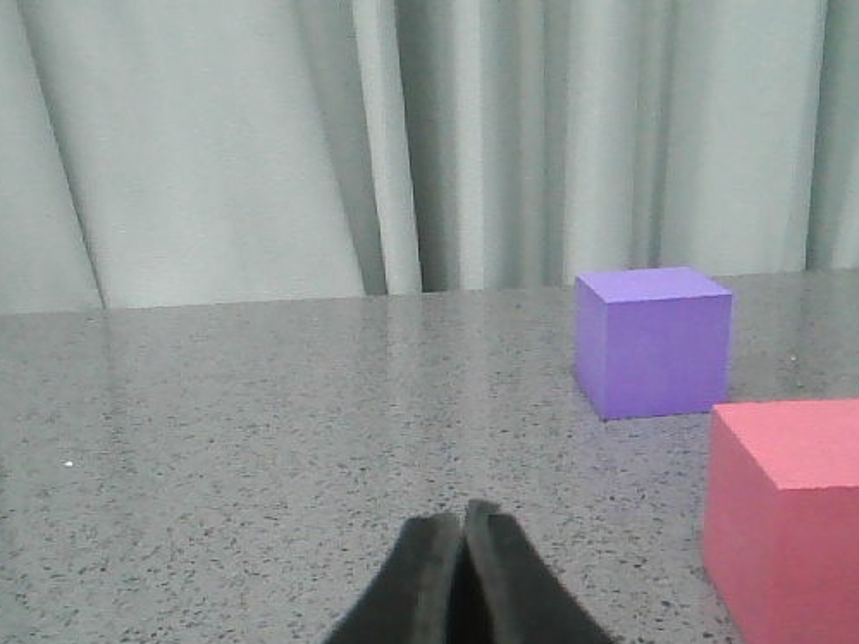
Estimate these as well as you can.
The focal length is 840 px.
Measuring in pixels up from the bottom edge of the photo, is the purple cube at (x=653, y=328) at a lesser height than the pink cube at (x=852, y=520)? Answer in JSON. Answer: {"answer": "no"}
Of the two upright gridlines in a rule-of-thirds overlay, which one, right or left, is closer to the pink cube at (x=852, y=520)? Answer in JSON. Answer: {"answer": "right"}
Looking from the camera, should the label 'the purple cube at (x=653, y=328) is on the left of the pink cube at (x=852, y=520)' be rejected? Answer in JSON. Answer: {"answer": "no"}
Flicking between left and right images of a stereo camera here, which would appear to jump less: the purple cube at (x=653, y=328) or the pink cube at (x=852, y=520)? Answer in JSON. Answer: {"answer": "the purple cube"}
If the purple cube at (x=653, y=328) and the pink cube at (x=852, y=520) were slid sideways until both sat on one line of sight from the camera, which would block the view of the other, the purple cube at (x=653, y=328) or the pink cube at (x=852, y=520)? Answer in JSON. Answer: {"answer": "the pink cube"}
